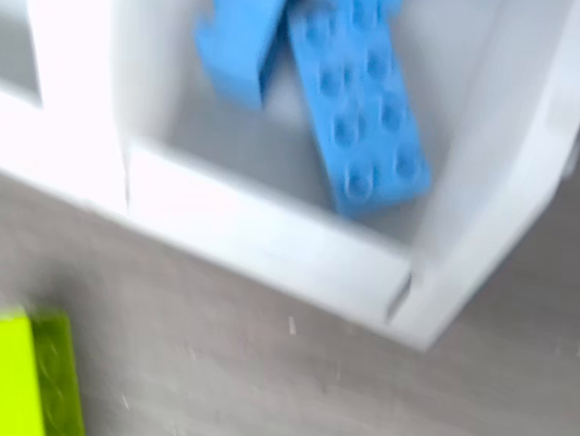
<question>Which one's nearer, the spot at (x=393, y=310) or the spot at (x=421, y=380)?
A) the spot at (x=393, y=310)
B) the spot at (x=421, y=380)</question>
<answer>A) the spot at (x=393, y=310)</answer>
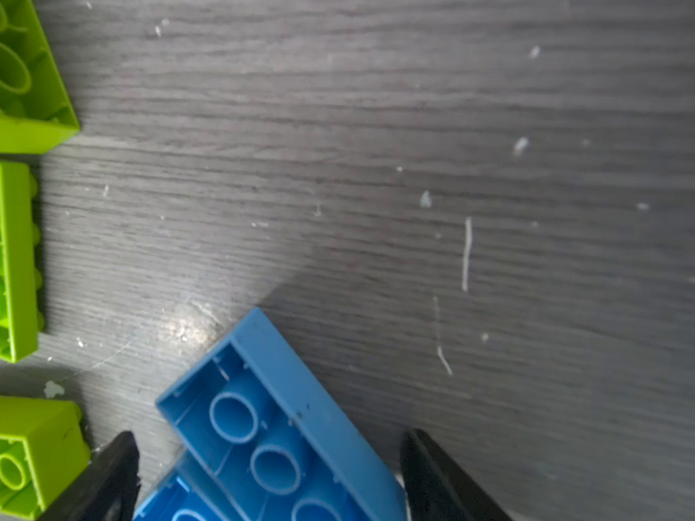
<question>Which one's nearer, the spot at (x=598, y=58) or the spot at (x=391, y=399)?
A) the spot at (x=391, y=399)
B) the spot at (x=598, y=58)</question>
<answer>B) the spot at (x=598, y=58)</answer>
